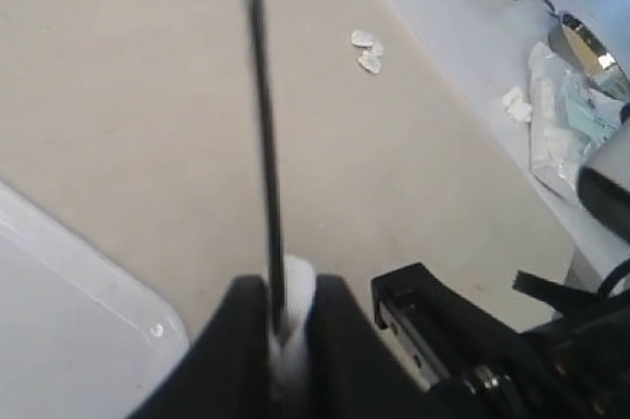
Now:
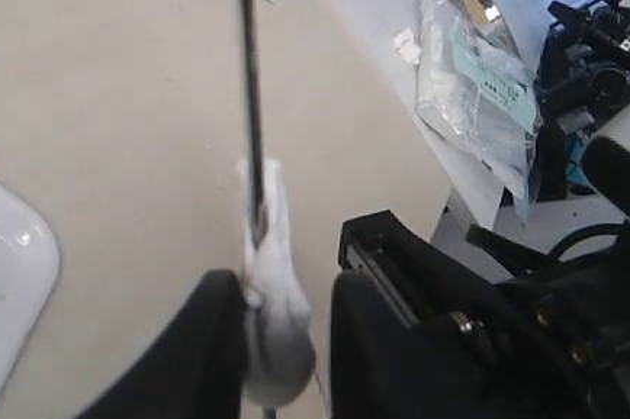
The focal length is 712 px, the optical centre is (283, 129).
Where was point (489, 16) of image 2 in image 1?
[603, 64]
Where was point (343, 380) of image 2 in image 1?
on the gripper
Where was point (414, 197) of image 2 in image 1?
[536, 258]
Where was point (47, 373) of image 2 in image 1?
out of view
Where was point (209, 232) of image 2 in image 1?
hidden
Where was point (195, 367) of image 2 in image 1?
on the gripper
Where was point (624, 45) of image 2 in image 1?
out of view
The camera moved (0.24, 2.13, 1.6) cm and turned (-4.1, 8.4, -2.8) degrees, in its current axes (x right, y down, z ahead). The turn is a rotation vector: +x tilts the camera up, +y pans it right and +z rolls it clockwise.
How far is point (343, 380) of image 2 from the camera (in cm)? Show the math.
Same point in image 1: it moves with the camera, so can't triangulate
Depth ≈ 10.2 cm
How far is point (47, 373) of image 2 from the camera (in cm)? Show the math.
Same point in image 1: out of view, so can't triangulate
Depth ≈ 36.5 cm
